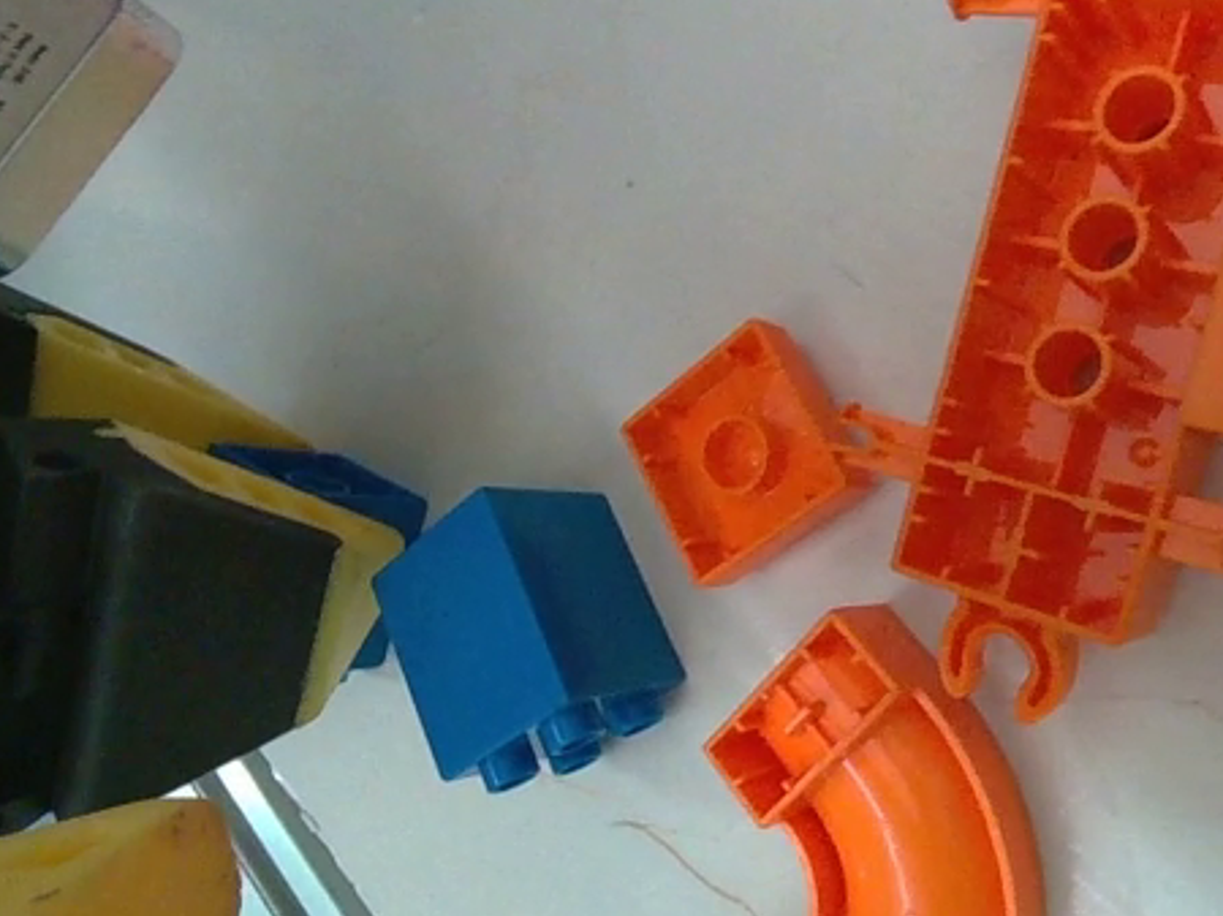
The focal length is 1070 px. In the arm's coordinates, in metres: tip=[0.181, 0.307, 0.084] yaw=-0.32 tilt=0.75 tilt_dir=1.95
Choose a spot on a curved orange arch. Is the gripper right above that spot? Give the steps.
Curved orange arch: at (903, 898)
Going straight down, the gripper lands at: (996, 751)
Offset right in the image ≈ -0.013 m
Offset up in the image ≈ -0.021 m
Image right, in the arm's axes = (cos(yaw), sin(yaw)) = (cos(-0.32), sin(-0.32)) = (0.949, -0.315)
Image up, in the arm's axes = (-sin(yaw), cos(yaw)) = (0.315, 0.949)
Move = offset right × image right + offset up × image up = -0.013 × (0.949, -0.315) + (-0.021) × (0.315, 0.949) = (-0.019, -0.016) m
Goal = tip + move = (0.181, 0.307) + (-0.019, -0.016) = (0.162, 0.291) m
Length of the move = √((-0.019)² + (-0.016)²) = 0.025 m
Lined up (within 0.02 m)? 0.025 ≥ 0.02, so no
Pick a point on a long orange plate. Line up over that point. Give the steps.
Long orange plate: at (1134, 259)
Going straight down, the gripper lands at: (996, 751)
Offset right in the image ≈ 0.024 m
Offset up in the image ≈ 0.063 m
Image right, in the arm's axes = (cos(yaw), sin(yaw)) = (cos(-0.32), sin(-0.32)) = (0.949, -0.315)
Image up, in the arm's axes = (-sin(yaw), cos(yaw)) = (0.315, 0.949)
Move = offset right × image right + offset up × image up = 0.024 × (0.949, -0.315) + 0.063 × (0.315, 0.949) = (0.043, 0.052) m
Goal = tip + move = (0.181, 0.307) + (0.043, 0.052) = (0.224, 0.359) m
Length of the move = √(0.043² + 0.052²) = 0.067 m
Lined up before moving (within 0.02 m)? 0.067 ≥ 0.02, so no
